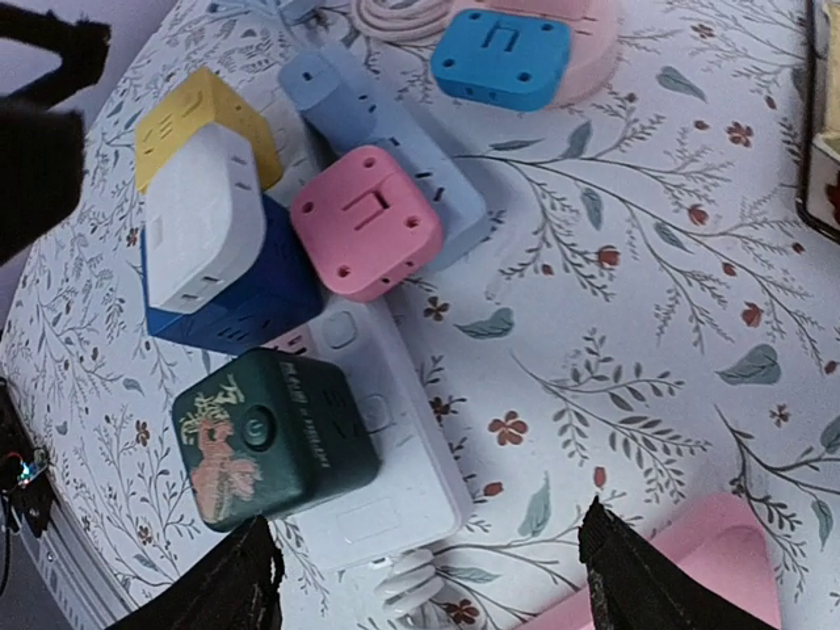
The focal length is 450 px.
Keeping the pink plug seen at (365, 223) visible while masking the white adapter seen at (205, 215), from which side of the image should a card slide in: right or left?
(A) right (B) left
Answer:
B
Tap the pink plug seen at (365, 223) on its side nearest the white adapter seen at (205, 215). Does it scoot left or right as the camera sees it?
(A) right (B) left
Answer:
A
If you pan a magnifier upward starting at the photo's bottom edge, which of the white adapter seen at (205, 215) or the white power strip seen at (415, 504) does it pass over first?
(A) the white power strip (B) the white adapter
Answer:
A
